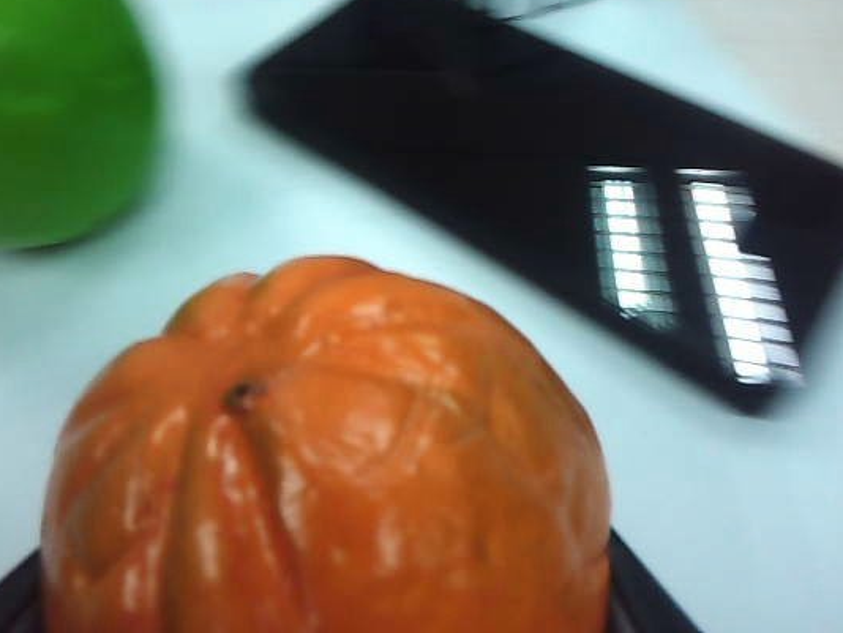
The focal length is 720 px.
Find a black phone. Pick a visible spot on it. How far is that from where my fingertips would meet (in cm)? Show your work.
Where the fingertips would meet: at (336, 531), depth ≈ 9.6 cm
Black phone: at (569, 183), depth ≈ 18.5 cm
Ahead = object depth - fingertip depth = 18.5 - 9.6 = 8.9 cm
Right of the fingertips ≈ 5.2 cm
Down from the fingertips ≈ -5.5 cm
Total distance = √(ahead² + right² + down²) = √(8.9² + 5.2² + (-5.5)²) = 11.7 cm
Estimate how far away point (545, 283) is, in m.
0.173
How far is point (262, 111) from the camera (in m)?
0.212
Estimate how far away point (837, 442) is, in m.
0.152
